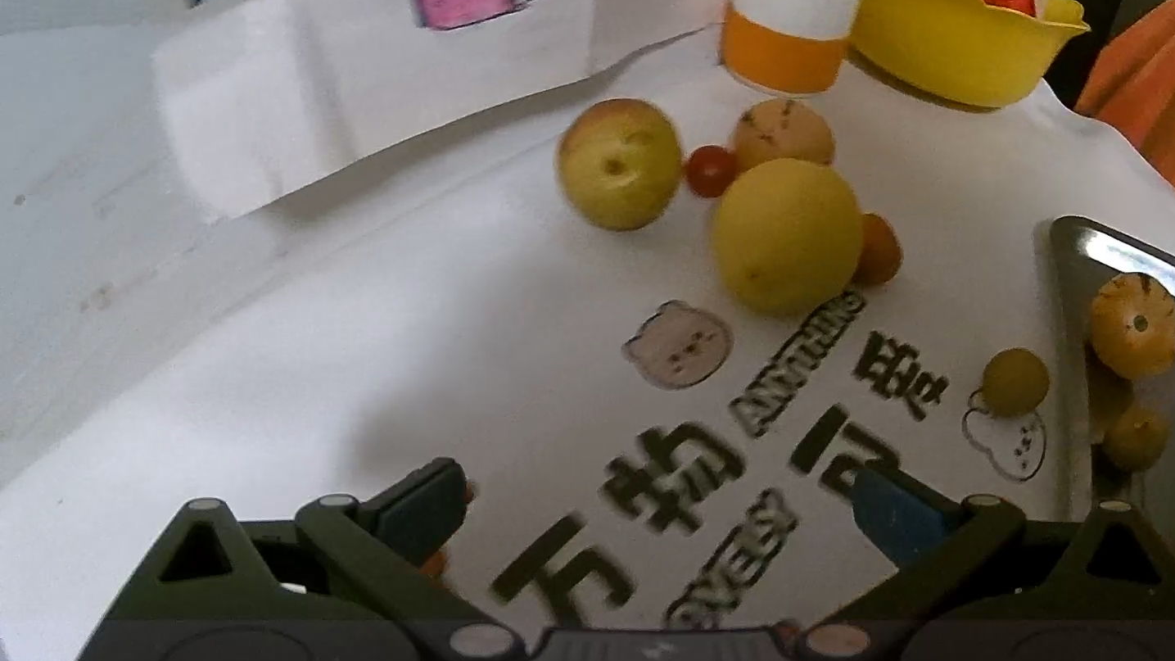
**Which direction, right or left, would a robot push the yellow bowl at <950, 44> to get it to the yellow-green fruit at <619, 162>?**
left

**If the big yellow fruit at <785, 235> were pushed to the orange-and-white jar, would it move closer to the viewer or farther from the viewer?**
farther

**To get to the tan fruit at <781, 133>, does the small orange fruit at <881, 248> need to travel up or down in the frame?**
up

**From the camera's point of view, does the big yellow fruit at <785, 235> need to move closer or farther to get to the yellow bowl at <950, 44>?**
farther

**Pretend the robot grabs the small orange fruit at <881, 248> and brings it to the yellow-green fruit at <619, 162>. Does the gripper carry it left or right in the frame?**
left

**Image question: is the orange-and-white jar up or down from the big yellow fruit at <785, 235>?**
up

**Seen from the wrist camera, is moving the yellow bowl at <950, 44> toward the red cherry tomato at <710, 170> a move to the right or to the left?**
left

**Measured from the camera's view, what's the offset of the yellow bowl at <950, 44> from the tan fruit at <781, 133> in left/right, up/down and forward/back?**
right by 13.9cm / up by 9.9cm / forward by 8.4cm

